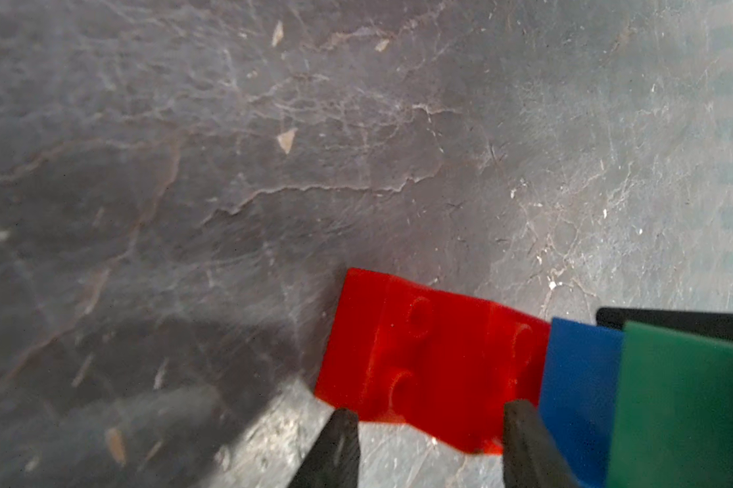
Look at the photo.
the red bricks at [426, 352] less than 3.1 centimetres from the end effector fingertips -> yes
